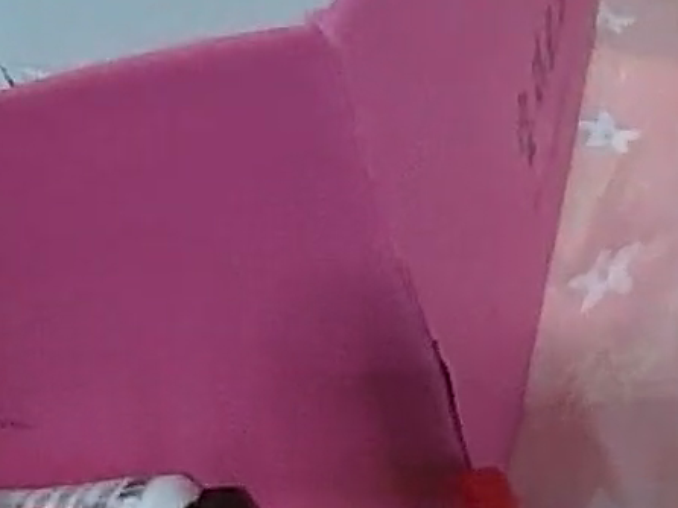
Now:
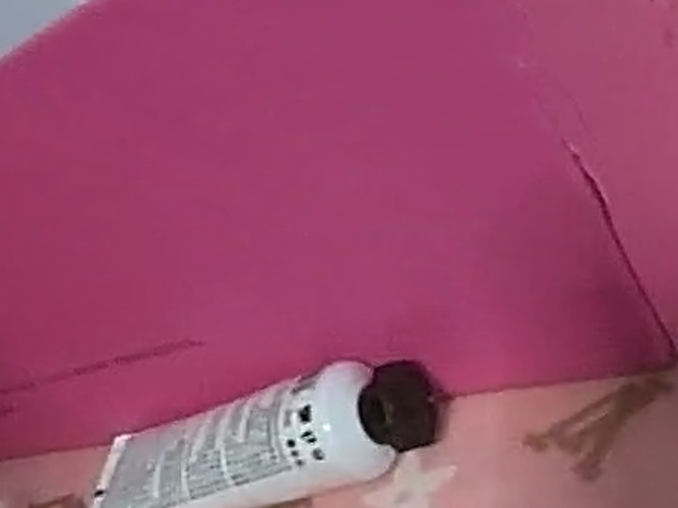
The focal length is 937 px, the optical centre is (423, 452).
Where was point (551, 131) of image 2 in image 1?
[415, 319]
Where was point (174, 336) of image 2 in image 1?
[8, 416]
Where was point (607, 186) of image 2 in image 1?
[456, 370]
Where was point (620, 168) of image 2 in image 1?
[472, 350]
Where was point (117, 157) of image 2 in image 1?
out of view
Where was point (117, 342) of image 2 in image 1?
out of view
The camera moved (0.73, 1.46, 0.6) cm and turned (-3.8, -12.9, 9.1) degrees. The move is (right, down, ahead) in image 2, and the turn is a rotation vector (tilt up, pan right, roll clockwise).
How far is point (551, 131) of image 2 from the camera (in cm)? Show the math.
Match in image 1: (415, 319)
Lens distortion: too large to triangulate
Estimated depth ≈ 12.5 cm
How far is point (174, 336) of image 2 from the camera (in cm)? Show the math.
Match in image 1: (8, 416)
Lens distortion: too large to triangulate
Estimated depth ≈ 19.2 cm
